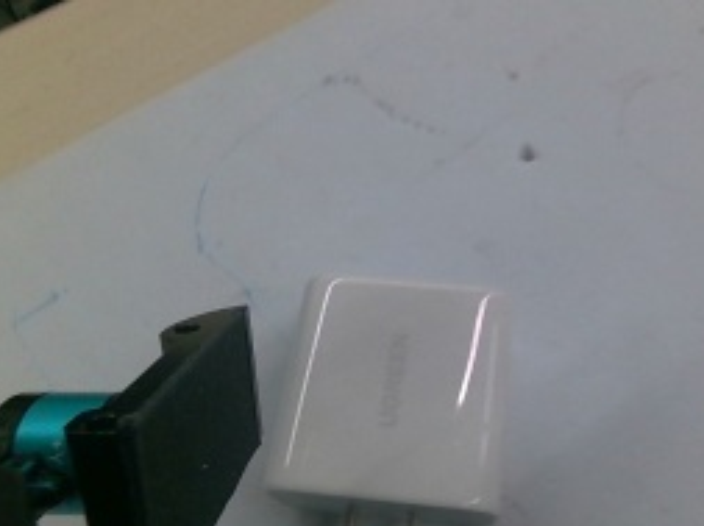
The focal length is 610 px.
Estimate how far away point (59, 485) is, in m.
0.075
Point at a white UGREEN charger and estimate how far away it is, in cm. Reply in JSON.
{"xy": [388, 435], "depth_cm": 11.8}
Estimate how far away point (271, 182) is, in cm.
17.9
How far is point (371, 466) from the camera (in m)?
0.116
